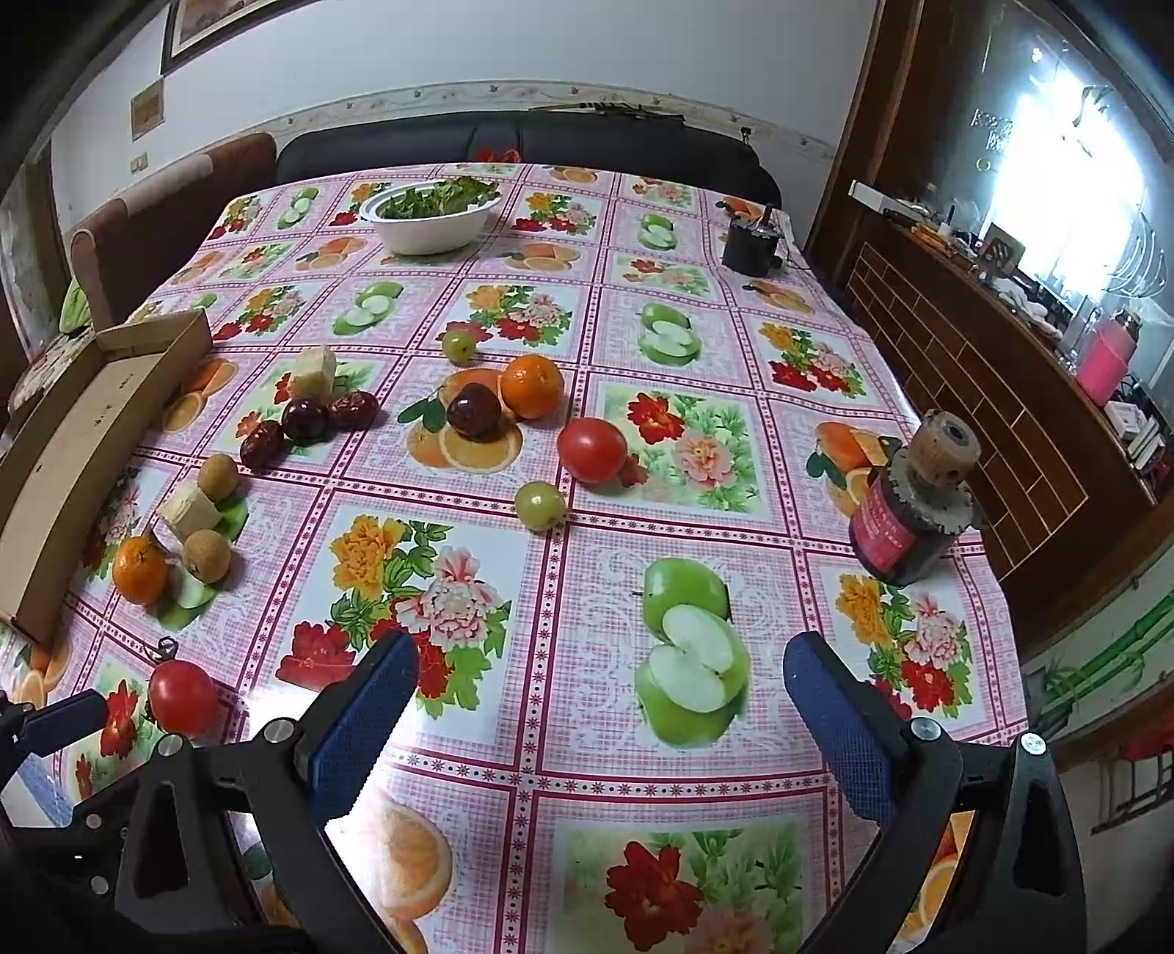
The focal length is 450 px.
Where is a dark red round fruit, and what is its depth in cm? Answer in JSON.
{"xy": [593, 448], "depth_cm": 21.5}
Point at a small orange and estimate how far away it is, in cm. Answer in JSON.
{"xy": [532, 379], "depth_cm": 23.3}
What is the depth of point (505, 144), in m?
1.074
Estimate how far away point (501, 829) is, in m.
0.123
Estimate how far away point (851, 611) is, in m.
0.199
